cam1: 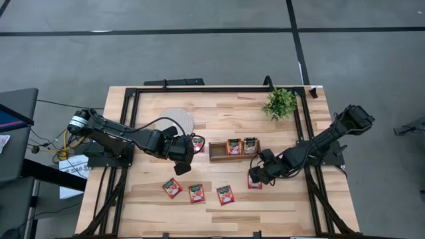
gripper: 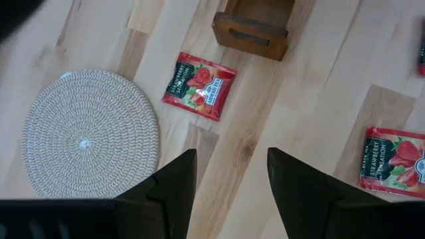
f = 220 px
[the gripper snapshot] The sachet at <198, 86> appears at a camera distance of 257mm.
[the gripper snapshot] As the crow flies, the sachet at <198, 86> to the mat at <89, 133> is 153mm.
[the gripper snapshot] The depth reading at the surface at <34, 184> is 285mm.
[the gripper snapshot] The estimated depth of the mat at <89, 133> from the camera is 275mm.
